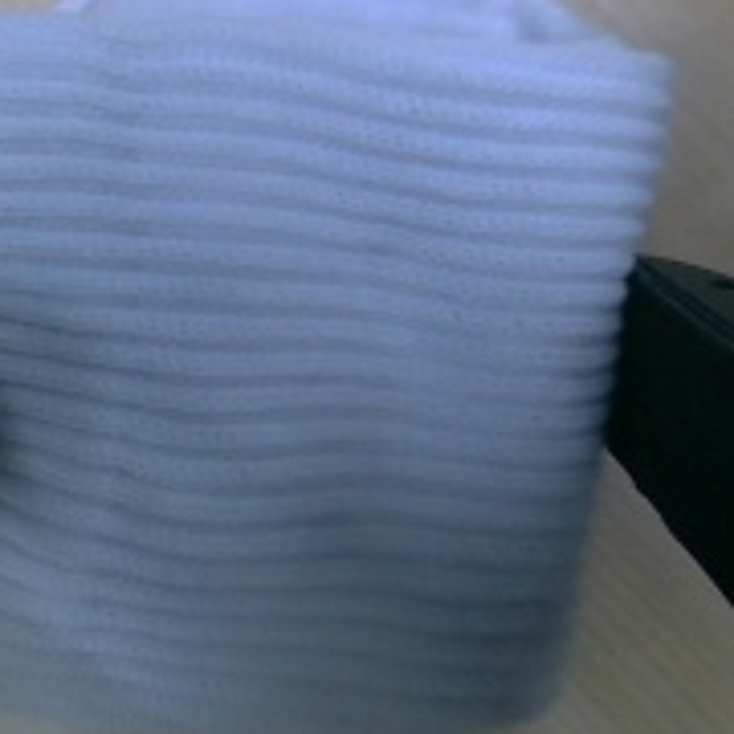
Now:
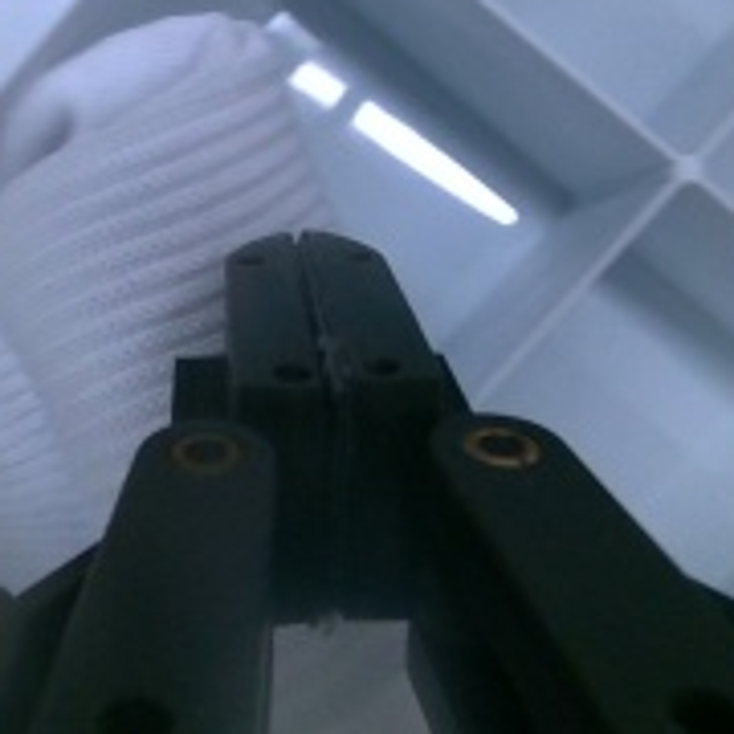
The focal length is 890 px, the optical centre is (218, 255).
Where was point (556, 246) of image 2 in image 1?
out of view
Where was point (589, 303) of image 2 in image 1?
out of view
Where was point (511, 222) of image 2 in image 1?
out of view
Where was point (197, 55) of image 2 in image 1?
moved
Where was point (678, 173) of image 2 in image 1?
out of view
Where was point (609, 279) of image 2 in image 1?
out of view
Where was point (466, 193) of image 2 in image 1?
out of view
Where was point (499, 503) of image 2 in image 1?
on the gripper
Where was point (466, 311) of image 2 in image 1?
out of view
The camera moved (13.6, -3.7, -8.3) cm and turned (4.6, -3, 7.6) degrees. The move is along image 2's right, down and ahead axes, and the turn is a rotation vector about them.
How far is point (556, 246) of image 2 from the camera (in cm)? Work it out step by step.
Match in image 1: out of view, so can't triangulate
Estimated depth ≈ 15.9 cm
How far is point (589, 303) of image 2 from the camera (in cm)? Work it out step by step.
Match in image 1: out of view, so can't triangulate
Estimated depth ≈ 17.9 cm
